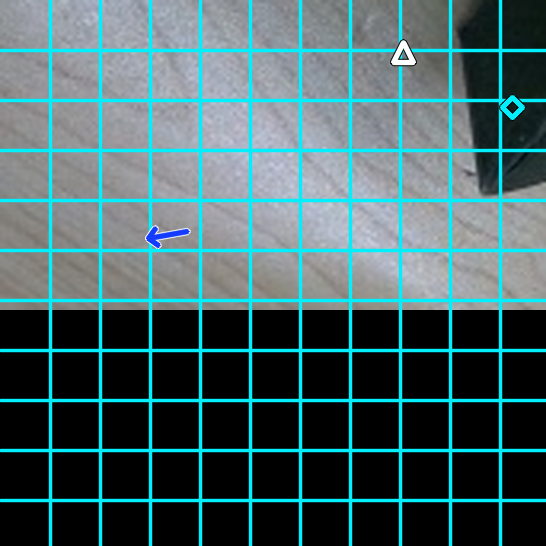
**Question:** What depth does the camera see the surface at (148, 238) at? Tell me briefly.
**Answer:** Looks like 108 mm.

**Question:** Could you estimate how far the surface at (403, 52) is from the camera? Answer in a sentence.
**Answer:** That's 102 mm.

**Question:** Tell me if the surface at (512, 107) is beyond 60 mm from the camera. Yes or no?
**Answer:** yes

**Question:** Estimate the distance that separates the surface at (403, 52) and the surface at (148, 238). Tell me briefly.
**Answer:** ~47 mm

